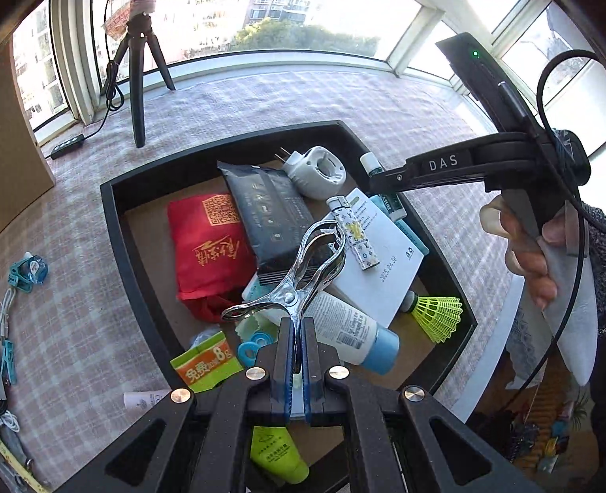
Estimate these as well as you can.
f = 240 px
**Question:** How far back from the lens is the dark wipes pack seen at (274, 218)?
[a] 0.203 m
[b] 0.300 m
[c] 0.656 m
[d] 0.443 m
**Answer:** [a]

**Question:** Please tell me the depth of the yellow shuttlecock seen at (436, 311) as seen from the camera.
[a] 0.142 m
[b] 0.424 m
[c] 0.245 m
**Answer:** [c]

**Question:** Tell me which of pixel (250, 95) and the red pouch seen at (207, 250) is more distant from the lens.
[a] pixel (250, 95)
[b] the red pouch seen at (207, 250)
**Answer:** [a]

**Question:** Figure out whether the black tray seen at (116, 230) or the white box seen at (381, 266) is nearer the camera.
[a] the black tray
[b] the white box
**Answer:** [a]

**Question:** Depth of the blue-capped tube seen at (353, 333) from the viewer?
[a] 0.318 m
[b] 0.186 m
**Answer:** [b]

